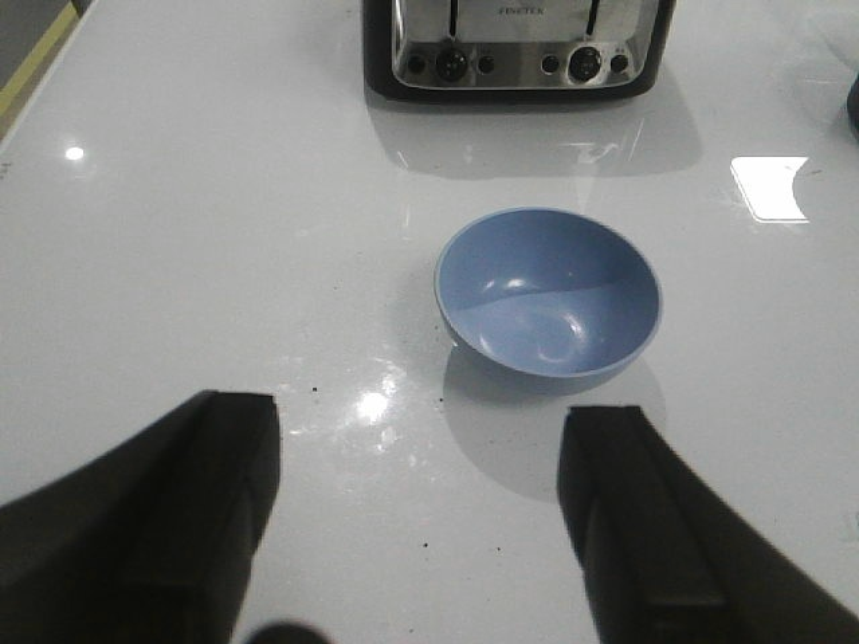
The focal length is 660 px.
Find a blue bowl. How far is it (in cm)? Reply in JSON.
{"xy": [548, 291], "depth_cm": 45.3}
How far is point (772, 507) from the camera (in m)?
0.360
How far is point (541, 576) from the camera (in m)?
0.336
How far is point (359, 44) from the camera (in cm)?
67.5
